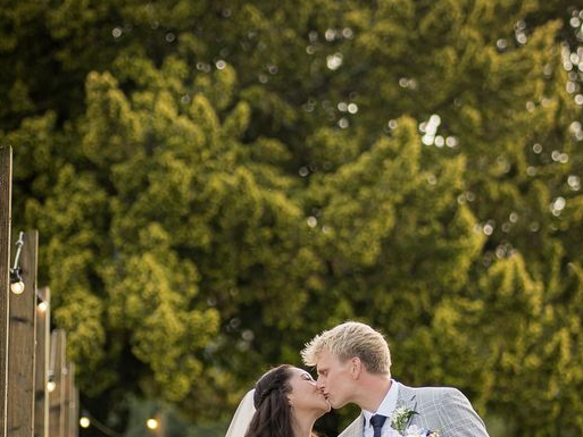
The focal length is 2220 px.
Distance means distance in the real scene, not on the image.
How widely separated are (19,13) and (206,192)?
3.76m

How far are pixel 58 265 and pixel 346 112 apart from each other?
474cm

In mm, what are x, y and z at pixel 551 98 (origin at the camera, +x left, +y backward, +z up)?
(-3543, -30135, 1640)

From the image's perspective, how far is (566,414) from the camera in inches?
1101

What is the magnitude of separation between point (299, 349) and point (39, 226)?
11.5 feet

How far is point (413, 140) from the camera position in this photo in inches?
1028

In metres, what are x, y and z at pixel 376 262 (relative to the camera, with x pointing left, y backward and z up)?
(-1.05, -27.28, -0.55)

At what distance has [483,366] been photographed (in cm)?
2673

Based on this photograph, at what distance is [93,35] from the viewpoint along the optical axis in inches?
1121

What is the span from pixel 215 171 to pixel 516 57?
15.5 feet

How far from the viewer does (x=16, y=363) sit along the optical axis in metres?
14.3

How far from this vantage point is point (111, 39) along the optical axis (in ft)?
94.4

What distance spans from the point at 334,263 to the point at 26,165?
4039 mm

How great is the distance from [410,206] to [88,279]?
4.03 m

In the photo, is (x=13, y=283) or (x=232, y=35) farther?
(x=232, y=35)

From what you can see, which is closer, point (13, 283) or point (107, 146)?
point (13, 283)

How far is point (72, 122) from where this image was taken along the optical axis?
29.0 m

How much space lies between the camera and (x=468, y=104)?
28583mm

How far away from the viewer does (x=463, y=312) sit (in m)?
27.1

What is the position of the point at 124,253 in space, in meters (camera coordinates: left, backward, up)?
(1.98, -26.24, -0.42)
